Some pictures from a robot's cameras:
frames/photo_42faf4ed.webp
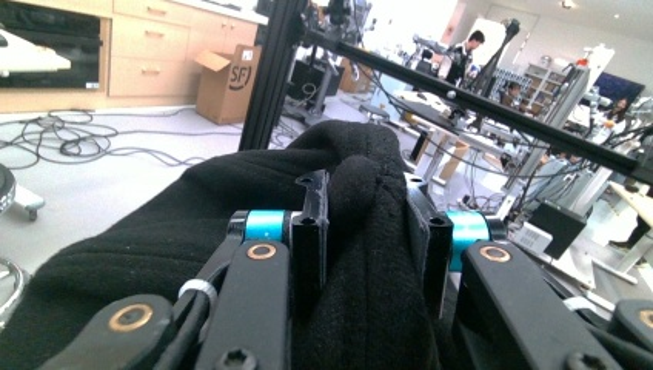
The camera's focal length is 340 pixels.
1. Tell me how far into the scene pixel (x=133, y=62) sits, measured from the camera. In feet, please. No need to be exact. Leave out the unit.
8
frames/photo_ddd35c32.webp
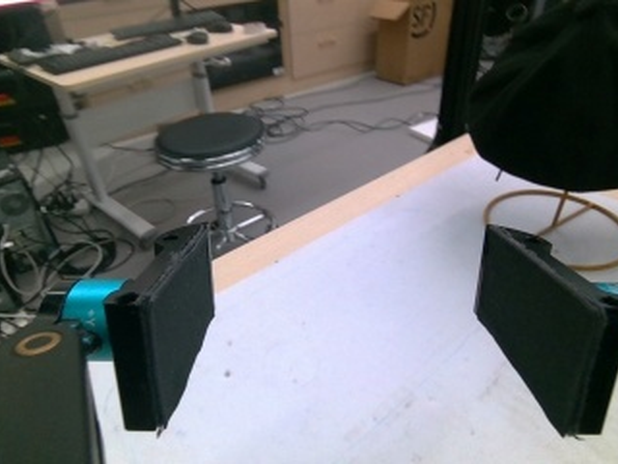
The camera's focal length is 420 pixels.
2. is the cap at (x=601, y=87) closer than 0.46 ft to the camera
no
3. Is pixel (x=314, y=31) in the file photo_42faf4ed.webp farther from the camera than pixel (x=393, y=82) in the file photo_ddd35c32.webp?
no
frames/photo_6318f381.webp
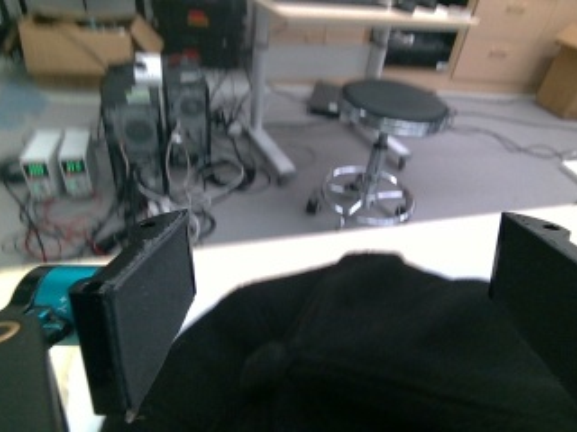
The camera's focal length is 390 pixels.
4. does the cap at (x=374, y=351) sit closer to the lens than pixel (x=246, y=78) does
yes
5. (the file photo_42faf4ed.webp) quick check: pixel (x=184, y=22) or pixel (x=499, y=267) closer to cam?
pixel (x=499, y=267)
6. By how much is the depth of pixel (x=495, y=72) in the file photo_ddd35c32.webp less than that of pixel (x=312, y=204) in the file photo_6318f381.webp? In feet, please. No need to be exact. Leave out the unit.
3
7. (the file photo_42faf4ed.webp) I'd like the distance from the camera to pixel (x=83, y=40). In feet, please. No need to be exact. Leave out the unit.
7
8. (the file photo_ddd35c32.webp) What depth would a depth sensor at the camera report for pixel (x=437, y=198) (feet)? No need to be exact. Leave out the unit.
2
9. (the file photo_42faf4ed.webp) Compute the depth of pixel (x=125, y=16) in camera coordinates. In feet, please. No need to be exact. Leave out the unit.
7
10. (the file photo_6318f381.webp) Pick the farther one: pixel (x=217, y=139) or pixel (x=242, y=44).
pixel (x=242, y=44)
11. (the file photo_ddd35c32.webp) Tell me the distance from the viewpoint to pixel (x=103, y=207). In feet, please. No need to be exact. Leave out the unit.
6
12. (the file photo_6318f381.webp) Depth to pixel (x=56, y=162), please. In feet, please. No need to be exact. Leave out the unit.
4
